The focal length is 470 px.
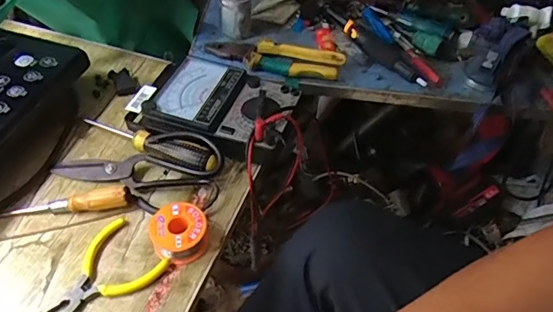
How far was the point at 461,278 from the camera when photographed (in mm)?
352

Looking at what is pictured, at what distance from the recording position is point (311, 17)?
0.752 meters

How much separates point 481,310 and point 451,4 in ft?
1.880

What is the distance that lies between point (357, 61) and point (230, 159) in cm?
26.9

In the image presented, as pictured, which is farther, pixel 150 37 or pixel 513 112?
pixel 150 37

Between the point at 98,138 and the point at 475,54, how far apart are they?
529 mm

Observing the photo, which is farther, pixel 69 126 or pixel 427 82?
pixel 427 82

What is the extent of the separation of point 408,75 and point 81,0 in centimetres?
45.7

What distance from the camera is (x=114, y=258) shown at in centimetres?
45.6

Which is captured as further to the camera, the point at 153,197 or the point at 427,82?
the point at 427,82

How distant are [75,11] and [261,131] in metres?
0.323

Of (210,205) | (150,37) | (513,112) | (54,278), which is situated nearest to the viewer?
(54,278)

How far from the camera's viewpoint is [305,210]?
941mm

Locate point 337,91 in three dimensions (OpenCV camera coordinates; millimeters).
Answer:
(86, -92, 661)

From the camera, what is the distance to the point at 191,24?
0.710 meters

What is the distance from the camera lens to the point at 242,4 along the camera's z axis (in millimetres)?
674

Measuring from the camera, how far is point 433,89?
668mm

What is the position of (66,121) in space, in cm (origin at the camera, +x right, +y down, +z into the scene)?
(-25.5, -4.2, 56.7)

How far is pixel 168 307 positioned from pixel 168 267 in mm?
39

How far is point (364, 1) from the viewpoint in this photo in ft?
2.492

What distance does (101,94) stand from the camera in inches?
24.14

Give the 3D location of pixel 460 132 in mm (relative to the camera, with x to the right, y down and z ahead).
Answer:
(395, -50, 1001)

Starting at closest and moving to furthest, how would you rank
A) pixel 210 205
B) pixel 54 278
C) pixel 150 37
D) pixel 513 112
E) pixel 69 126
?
pixel 54 278 < pixel 210 205 < pixel 69 126 < pixel 513 112 < pixel 150 37
